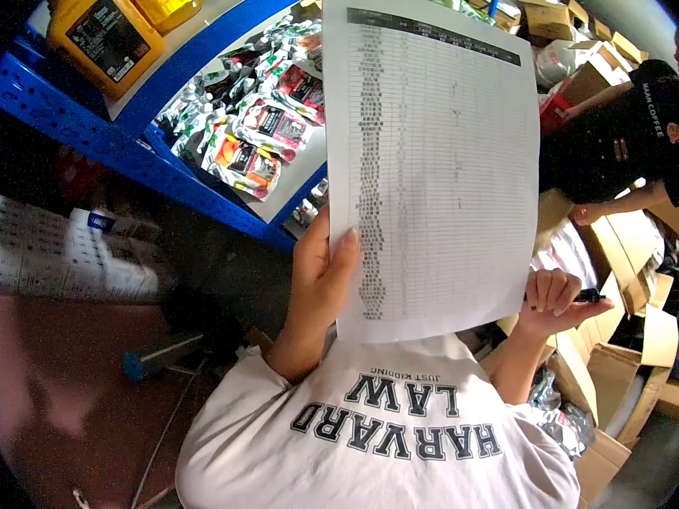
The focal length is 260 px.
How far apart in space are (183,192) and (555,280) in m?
0.571

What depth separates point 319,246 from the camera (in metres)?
0.200

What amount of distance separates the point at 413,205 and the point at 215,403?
0.916 feet

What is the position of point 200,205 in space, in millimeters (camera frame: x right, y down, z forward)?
(-277, -97, 460)

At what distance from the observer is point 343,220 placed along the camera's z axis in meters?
0.199

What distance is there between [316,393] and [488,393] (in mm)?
210

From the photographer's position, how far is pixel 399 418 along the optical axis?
212 millimetres

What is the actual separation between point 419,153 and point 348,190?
6.5 centimetres

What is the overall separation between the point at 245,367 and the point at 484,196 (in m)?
0.319

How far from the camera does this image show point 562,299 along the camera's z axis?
0.189m

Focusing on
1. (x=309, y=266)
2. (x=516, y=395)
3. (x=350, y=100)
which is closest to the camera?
(x=350, y=100)

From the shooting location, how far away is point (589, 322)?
64.0 centimetres

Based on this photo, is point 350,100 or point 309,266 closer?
point 350,100

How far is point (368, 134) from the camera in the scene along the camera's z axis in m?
0.169

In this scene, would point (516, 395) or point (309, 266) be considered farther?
point (516, 395)

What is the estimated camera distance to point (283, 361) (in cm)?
27.6

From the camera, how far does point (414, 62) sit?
0.149 m

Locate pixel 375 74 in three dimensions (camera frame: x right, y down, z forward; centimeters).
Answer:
(2.3, -12.4, 14.7)

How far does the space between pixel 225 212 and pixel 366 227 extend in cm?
41.7

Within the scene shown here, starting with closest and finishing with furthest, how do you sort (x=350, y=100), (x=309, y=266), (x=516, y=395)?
1. (x=350, y=100)
2. (x=309, y=266)
3. (x=516, y=395)

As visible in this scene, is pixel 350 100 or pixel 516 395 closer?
pixel 350 100

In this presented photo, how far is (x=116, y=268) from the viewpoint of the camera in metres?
0.990

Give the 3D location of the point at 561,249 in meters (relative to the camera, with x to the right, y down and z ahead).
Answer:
(0.825, -0.022, 0.712)
